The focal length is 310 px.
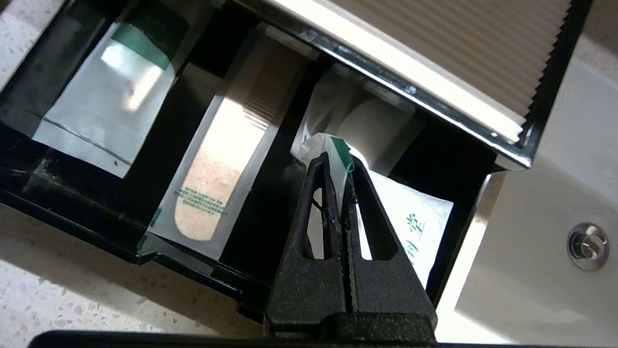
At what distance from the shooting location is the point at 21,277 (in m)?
0.16

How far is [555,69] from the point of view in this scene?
0.463 feet

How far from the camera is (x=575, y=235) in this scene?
0.30 meters

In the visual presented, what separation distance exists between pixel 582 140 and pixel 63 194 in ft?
1.34

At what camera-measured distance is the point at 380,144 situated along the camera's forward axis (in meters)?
0.17

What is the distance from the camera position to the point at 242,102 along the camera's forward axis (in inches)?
6.54

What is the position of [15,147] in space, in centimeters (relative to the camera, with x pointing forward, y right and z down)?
(13.7, -13.0, -1.4)

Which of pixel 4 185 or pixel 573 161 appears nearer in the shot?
pixel 4 185

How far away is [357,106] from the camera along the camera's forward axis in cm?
17.2

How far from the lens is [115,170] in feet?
0.52

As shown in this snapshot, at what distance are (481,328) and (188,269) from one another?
0.26 meters

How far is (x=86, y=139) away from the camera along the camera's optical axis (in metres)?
0.15

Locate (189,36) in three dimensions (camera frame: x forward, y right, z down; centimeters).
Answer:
(16.3, -6.3, -7.4)

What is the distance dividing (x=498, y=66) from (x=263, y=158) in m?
0.12

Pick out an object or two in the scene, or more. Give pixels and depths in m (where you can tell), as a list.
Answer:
- white packet [415,227]
- beige top panel [434,53]: 0.139 m
- green band [140,46]

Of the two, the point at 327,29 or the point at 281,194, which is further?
the point at 281,194

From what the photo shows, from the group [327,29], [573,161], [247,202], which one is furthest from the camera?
[573,161]

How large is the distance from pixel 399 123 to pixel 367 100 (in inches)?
0.86
